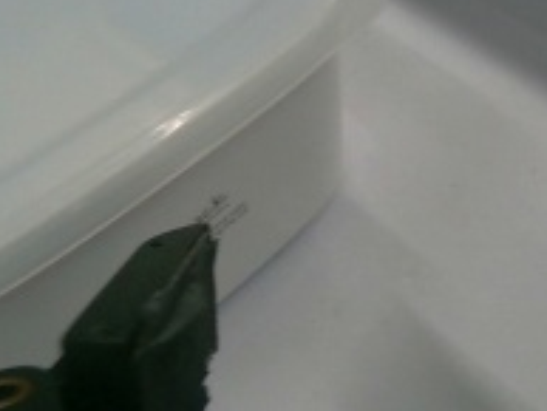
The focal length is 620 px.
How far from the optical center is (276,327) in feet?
0.48

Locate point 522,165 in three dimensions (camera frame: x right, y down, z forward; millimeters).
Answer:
(68, -11, 163)

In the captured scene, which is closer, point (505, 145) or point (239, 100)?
point (239, 100)

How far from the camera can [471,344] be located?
0.450ft

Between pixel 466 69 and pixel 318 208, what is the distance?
6.8cm

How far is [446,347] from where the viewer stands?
138 mm

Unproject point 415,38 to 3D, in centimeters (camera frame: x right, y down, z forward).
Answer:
(4.6, -5.4, 19.7)

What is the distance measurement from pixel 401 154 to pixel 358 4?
6.4 cm

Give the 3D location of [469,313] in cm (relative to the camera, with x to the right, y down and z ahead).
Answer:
(4.7, 2.6, 14.2)

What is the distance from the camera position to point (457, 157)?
16.8 cm

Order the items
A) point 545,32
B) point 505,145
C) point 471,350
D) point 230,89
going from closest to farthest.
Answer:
1. point 230,89
2. point 471,350
3. point 505,145
4. point 545,32

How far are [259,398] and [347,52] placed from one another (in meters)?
0.11

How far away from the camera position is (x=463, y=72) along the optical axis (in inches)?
7.29

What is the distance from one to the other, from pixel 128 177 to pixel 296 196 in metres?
0.05

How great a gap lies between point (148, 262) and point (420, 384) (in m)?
0.08

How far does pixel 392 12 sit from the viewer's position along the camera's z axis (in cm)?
20.5

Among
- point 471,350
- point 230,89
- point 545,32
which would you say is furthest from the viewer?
point 545,32

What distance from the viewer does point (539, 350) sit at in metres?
0.13

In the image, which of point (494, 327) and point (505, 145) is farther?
point (505, 145)

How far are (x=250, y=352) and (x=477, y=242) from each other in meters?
0.06

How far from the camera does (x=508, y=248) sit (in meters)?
0.15

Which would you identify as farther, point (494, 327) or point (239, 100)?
point (494, 327)

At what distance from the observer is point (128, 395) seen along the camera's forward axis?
68mm
